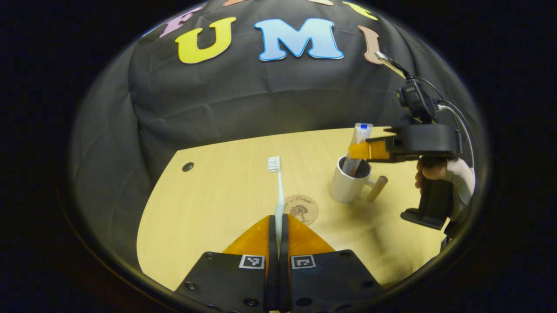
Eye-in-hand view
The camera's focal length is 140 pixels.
(1) how far away is the cup @ (347, 184) from the camera in this shot
Answer in centimetres. Roughly is fine.
Solution: It's about 25 cm away.
(2) which one is more distant the surface at (374, 211) or the surface at (178, 108)
Solution: The surface at (178, 108).
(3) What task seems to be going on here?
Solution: Two grippers seem to be handling a toothbrush and a mug, perhaps to put the toothbrush in the mug.
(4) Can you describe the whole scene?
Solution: A fisheye view shows a light wooden table in front of a dark cloth backdrop with large colorful letters on it. A gripper with orange fingers holds a toothbrush in the foreground, near a round brown coaster. On the right, a hand holds a second gripper, which reaches to a white mug.
(5) how far away is the desktop @ (217, 195) from the camera in this shot
Answer in centimetres. Roughly is fine.
Solution: Close to 36 cm.
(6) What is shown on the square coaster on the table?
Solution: The coaster is round, not square; it has a dark printed design.
(7) Of the surface at (189, 174) and the coaster @ (301, 210), which one is farther from the camera?
Solution: The surface at (189, 174) is further away.
